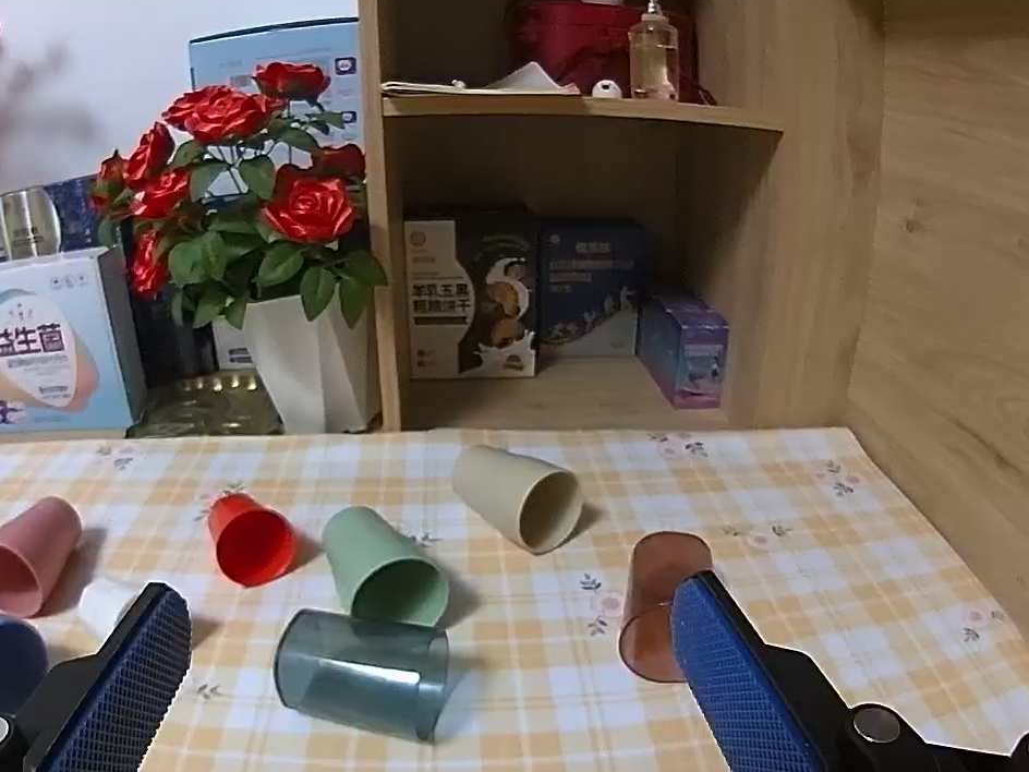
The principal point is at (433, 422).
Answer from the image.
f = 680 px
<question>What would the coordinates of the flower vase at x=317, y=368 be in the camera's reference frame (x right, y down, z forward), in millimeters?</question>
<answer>-113, -51, 704</answer>
